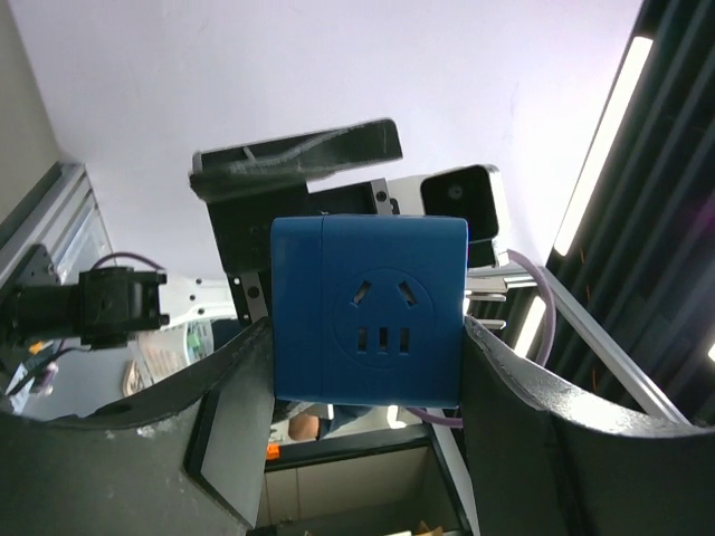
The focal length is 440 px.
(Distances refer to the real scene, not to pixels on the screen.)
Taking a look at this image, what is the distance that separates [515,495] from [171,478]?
0.062 metres

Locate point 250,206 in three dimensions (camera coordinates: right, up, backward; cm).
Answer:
(-5.5, 3.1, -21.5)

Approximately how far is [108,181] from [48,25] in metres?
0.231

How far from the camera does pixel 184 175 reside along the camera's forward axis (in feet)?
2.454

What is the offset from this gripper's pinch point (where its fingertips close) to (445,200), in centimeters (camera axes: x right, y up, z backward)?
(4.7, 5.9, -10.5)

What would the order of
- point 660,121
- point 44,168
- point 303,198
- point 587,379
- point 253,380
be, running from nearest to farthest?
1. point 253,380
2. point 303,198
3. point 44,168
4. point 660,121
5. point 587,379

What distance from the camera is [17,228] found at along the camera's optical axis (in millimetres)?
504

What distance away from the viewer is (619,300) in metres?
2.298

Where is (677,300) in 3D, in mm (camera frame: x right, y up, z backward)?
(1456, -149, -1999)

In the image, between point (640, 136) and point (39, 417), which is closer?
point (39, 417)

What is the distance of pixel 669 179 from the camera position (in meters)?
2.007

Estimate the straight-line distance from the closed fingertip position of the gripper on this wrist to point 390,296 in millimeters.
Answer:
26

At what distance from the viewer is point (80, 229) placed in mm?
672

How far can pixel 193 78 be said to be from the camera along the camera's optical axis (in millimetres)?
657

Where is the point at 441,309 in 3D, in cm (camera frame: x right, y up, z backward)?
(2.3, -1.2, -12.6)

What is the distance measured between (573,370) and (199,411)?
300.4 cm

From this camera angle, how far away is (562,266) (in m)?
2.652

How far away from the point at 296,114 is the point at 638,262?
207.9 centimetres

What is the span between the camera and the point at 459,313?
0.126 metres

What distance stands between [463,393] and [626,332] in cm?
262.0

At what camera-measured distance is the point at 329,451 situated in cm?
426.8

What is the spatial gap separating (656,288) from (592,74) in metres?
1.736

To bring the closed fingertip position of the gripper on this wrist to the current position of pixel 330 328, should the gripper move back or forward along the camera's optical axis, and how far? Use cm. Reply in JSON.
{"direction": "back", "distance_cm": 2.0}

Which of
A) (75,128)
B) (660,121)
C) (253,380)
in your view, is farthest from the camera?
(660,121)

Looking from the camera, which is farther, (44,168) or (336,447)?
(336,447)

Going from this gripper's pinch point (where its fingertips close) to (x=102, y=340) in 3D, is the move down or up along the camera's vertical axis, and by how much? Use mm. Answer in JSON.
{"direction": "down", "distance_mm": 58}
